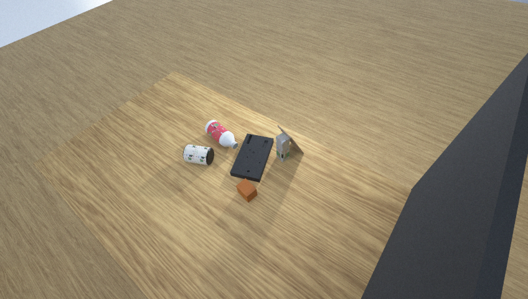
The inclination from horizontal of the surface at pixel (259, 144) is 1 deg.
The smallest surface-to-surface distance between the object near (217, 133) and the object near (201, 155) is 4.4 centimetres.
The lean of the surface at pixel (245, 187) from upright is 90 deg.
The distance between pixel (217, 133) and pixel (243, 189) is 29.4 centimetres.
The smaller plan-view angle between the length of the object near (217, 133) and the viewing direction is 41 deg.
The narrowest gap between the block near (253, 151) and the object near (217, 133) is 1.5 centimetres.
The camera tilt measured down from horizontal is 52 deg.
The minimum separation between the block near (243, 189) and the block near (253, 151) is 2.2 centimetres.
